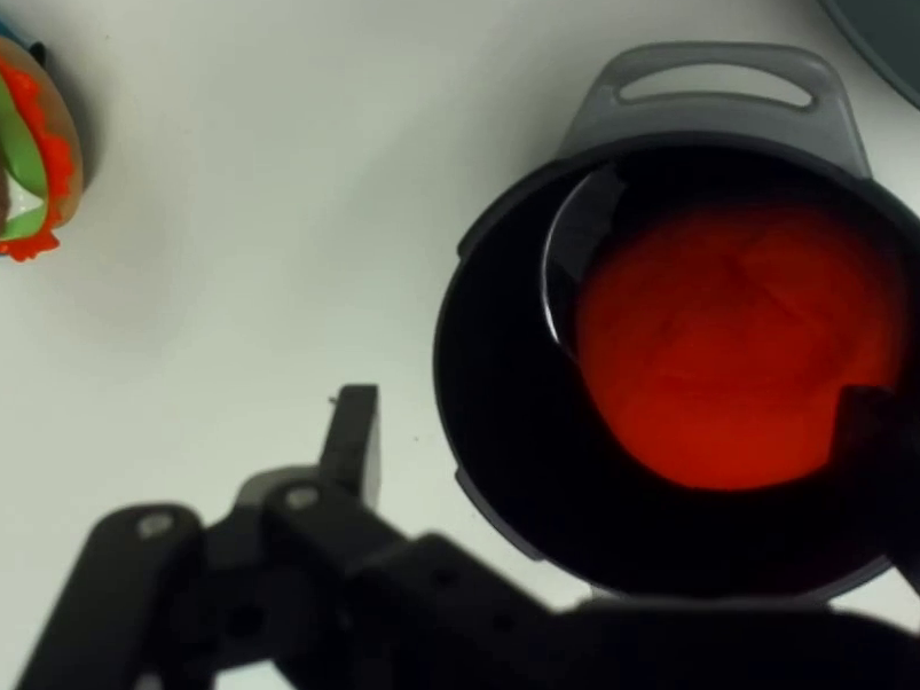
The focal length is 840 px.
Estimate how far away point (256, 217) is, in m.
0.29
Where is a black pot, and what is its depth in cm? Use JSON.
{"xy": [647, 536], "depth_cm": 21.3}
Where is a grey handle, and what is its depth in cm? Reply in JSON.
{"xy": [810, 127], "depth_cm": 16.3}
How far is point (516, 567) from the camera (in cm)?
31.7
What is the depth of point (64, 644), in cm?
8.9
